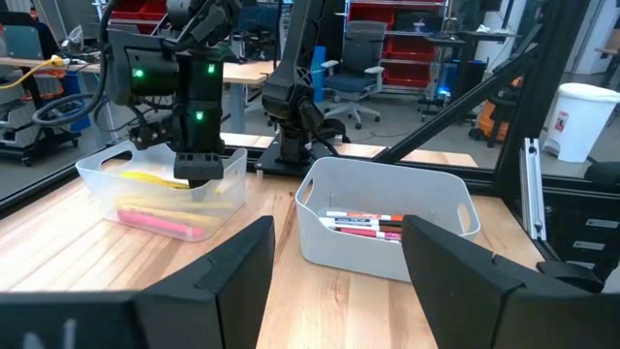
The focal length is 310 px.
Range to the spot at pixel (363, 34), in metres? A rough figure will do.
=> About 3.5m.
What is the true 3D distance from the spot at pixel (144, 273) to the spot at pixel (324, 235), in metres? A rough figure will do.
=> About 0.2m.
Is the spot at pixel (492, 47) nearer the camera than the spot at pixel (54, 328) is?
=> No.
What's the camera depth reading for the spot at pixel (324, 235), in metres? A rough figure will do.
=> About 0.3m.
